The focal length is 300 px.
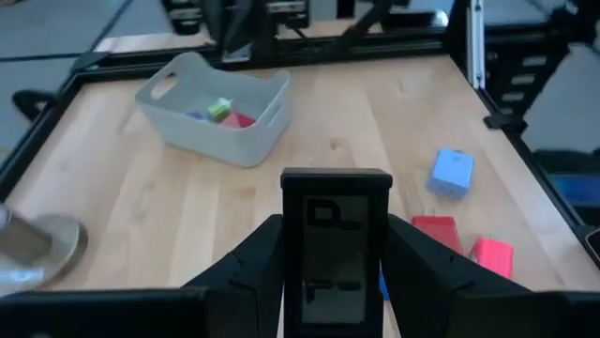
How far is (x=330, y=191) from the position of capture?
9.4 cm

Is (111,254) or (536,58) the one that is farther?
(536,58)

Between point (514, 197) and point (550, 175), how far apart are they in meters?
0.081

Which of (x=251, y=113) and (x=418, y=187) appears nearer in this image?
(x=418, y=187)

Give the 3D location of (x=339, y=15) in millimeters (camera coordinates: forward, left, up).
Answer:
(781, -97, 405)

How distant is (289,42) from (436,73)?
300mm

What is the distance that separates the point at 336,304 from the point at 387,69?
0.572 metres

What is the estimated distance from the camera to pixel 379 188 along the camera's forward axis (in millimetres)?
95

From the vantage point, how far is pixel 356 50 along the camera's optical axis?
0.613m

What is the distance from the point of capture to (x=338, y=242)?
0.318 ft

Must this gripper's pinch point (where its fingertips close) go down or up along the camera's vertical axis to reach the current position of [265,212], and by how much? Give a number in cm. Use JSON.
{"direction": "down", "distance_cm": 3.3}

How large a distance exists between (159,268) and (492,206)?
1.358 feet

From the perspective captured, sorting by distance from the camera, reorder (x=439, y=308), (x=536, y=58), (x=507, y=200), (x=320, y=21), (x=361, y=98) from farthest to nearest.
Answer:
1. (x=320, y=21)
2. (x=536, y=58)
3. (x=361, y=98)
4. (x=507, y=200)
5. (x=439, y=308)

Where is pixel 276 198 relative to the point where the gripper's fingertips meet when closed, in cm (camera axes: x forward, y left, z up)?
(29.7, 4.5, -1.6)

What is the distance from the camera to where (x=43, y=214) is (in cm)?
40.6

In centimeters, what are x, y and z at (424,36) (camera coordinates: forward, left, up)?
(63.7, -25.8, 28.8)

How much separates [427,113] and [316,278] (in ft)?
1.551

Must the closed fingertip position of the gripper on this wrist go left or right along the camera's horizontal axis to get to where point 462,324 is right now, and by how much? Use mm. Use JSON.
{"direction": "right", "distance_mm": 20}

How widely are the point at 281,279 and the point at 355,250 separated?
0.025m

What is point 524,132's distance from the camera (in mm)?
459

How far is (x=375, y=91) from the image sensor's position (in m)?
0.550

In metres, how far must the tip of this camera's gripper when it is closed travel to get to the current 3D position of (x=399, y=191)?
0.319

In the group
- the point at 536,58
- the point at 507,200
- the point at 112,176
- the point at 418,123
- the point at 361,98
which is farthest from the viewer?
the point at 536,58

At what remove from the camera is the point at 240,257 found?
7.2cm

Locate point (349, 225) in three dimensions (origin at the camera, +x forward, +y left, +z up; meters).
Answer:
(0.096, -0.015, -0.017)

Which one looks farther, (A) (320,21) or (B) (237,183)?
(A) (320,21)

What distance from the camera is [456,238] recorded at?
1.062ft
